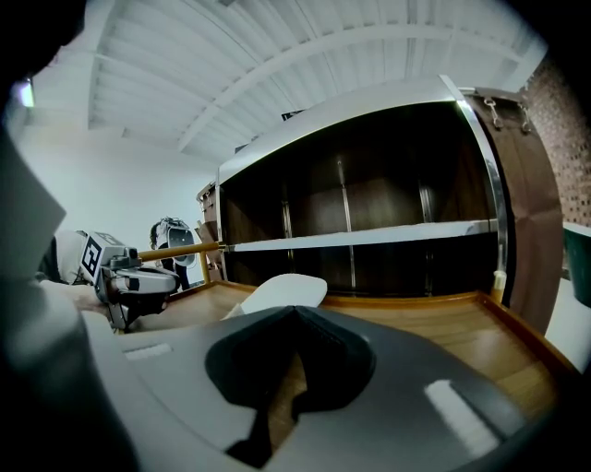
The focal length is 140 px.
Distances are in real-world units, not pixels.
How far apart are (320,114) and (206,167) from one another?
11.259ft

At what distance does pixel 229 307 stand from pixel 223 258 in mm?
268

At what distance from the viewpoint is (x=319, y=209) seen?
0.742m

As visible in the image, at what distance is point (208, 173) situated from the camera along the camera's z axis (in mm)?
2700

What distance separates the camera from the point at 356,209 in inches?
25.17

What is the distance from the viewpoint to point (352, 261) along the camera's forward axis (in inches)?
26.40

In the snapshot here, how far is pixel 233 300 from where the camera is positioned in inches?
11.25

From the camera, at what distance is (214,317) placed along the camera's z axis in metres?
0.214

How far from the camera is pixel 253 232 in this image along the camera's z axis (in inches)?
25.04

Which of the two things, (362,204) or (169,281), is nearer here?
(169,281)

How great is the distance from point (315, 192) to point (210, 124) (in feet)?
8.406

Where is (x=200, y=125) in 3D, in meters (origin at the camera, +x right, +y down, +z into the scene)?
(-1.667, -1.906, 1.773)

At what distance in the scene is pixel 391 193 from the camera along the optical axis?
0.548 metres

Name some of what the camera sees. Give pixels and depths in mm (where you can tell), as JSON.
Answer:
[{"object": "white-edged board", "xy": [369, 237], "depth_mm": 246}, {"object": "slipper", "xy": [282, 290]}]

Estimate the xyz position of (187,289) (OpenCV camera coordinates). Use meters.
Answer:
(-0.305, 0.155, 0.319)

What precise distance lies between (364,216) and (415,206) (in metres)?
0.237

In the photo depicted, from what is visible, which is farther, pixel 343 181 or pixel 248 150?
pixel 343 181

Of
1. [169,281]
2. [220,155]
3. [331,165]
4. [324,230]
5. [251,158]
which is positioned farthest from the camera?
[220,155]
